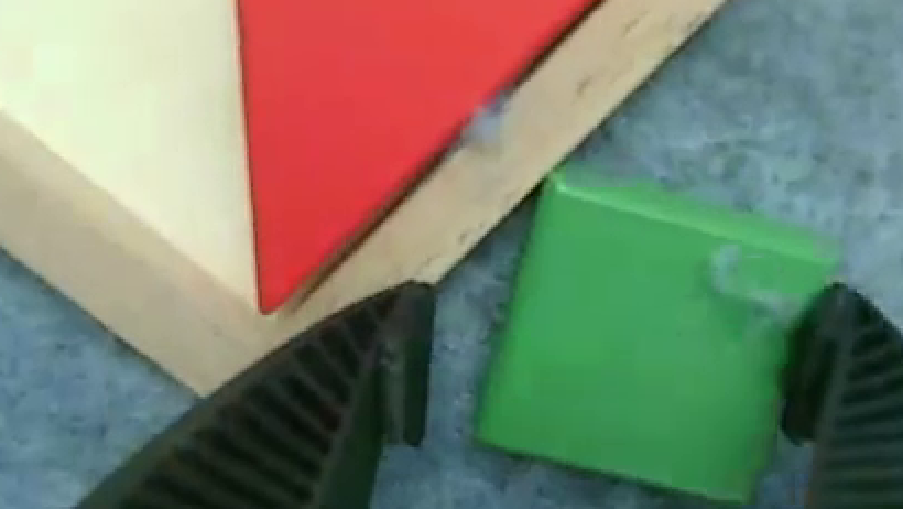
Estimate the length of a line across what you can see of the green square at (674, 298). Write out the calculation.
Physical span ~ 3.5 cm
Opposite edges: (630, 479), (698, 201)
Span in the image = sqrt((698 - 630)**2 + (479 - 201)**2) = 286 px
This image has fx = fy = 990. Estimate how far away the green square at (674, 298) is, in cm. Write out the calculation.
Distance from the camera = focal length * physical span / span in the image = 990 * 3.5 / 286 = 12.1 cm
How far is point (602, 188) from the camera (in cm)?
11.1
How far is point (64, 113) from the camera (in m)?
0.115
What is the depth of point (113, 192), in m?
0.117
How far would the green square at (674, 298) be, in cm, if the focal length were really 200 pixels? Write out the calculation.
Distance from the camera = focal length * physical span / span in the image = 200 * 3.5 / 286 = 2.4 cm
